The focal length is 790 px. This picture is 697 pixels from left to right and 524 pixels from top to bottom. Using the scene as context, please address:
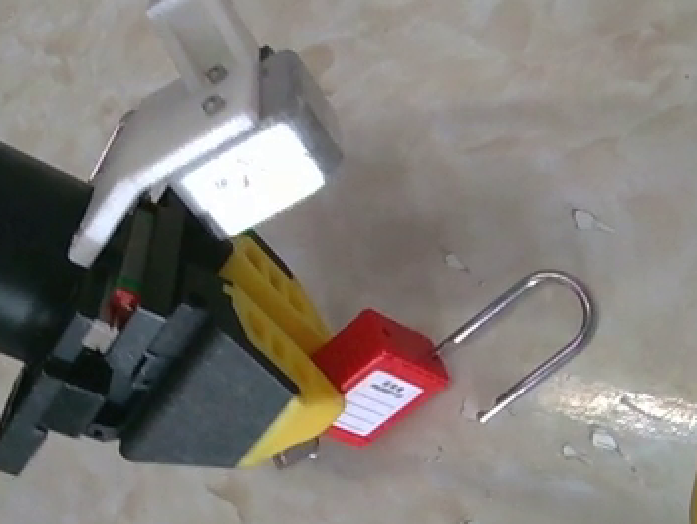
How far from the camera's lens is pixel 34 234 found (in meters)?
0.215

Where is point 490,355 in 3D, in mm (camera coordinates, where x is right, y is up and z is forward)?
(50, -33, 283)

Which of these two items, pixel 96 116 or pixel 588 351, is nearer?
pixel 588 351

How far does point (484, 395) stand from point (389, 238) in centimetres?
7.4

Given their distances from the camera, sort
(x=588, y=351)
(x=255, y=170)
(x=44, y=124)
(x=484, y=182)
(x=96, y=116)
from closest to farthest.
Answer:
1. (x=255, y=170)
2. (x=588, y=351)
3. (x=484, y=182)
4. (x=96, y=116)
5. (x=44, y=124)

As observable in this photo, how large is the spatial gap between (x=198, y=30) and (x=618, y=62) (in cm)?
15.4

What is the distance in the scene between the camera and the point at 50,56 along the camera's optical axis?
506 millimetres

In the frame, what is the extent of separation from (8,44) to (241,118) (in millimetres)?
436

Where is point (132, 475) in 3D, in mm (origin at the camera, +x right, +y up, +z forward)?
(-101, -99, 374)

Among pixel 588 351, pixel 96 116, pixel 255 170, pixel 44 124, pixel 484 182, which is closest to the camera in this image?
pixel 255 170

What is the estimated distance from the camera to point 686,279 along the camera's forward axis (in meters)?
0.250

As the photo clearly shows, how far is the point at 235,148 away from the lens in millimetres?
190

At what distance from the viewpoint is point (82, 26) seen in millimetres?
491

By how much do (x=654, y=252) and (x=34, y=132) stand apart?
392mm

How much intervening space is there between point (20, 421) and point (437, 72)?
0.676 feet

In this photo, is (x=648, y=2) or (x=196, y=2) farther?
(x=648, y=2)

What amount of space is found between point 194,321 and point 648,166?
0.158 m

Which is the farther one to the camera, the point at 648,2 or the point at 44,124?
the point at 44,124

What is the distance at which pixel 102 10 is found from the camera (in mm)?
482

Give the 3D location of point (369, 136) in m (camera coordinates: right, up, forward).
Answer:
(0.009, 0.054, 0.335)

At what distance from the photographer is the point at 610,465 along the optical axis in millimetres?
252

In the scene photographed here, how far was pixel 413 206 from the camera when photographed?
12.41 inches

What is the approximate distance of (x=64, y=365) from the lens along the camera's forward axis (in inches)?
8.05
